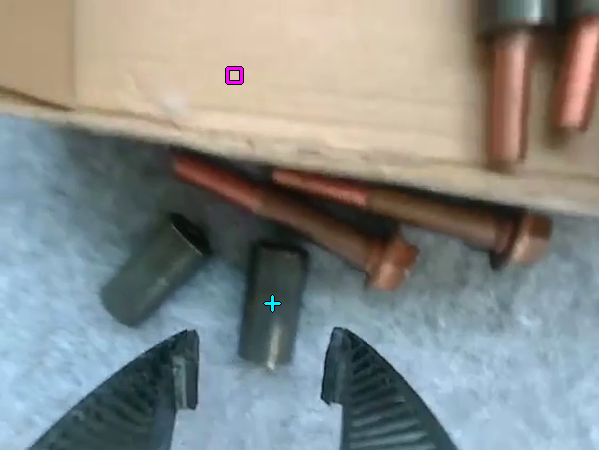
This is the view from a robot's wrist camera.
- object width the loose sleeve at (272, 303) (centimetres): 1.8
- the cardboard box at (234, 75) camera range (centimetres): 14.4
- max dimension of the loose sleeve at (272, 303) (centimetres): 4.1
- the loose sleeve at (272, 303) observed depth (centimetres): 15.3
